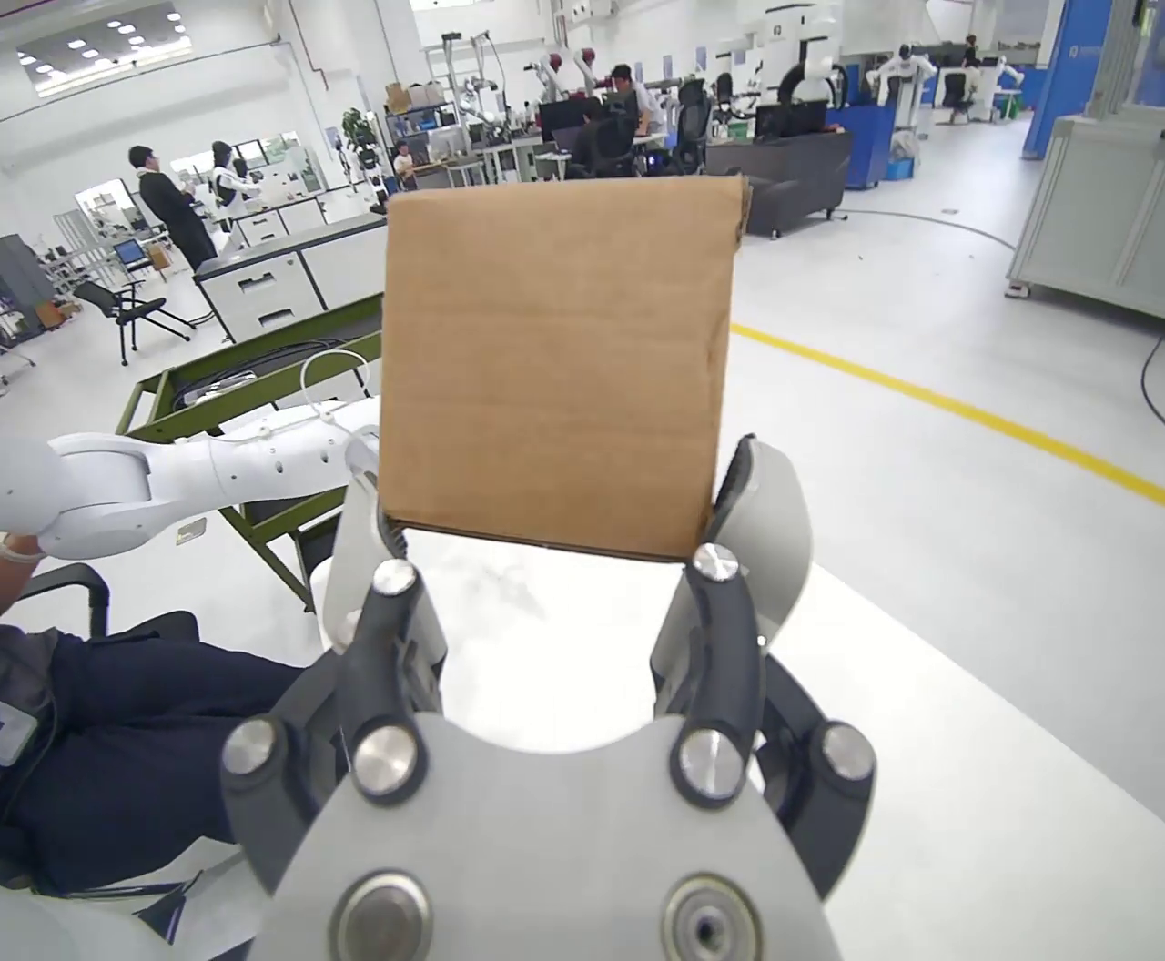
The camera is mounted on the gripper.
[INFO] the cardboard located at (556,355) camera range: 9 centimeters.
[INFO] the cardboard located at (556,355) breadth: 7 centimeters.
